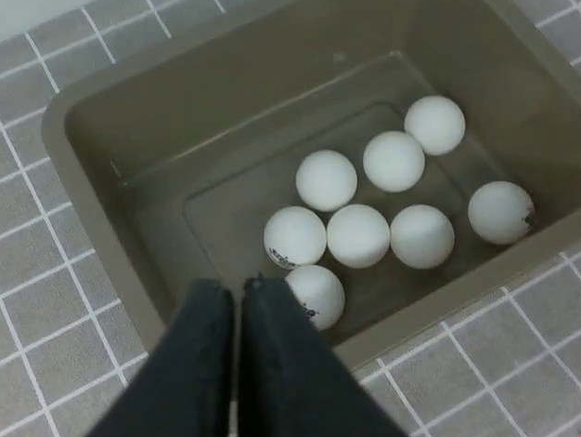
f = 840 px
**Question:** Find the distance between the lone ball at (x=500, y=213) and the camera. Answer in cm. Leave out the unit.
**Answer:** 52

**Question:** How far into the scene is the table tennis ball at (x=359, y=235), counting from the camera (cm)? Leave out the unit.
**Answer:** 52

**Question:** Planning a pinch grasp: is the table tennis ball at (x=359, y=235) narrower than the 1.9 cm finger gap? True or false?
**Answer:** false

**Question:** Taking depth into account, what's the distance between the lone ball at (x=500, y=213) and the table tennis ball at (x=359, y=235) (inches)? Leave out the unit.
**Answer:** 4

